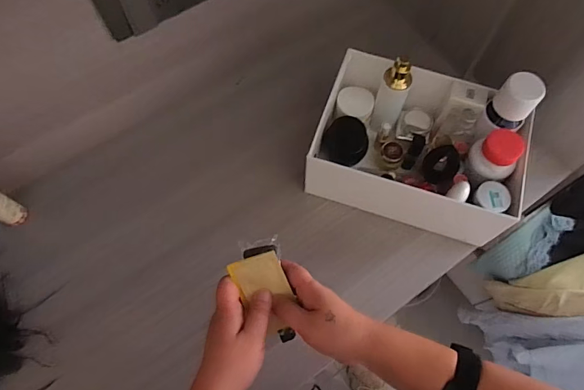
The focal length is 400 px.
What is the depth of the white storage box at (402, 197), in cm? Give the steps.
Endpoints: (319, 118), (525, 183)
Real size ≈ 33.1 cm
Apparent size = √((525 − 319)² + (183 − 118)²) = 216 px
Depth = focal length × real size / apparent size = 400 × 33.1 / 216 = 61.3 cm
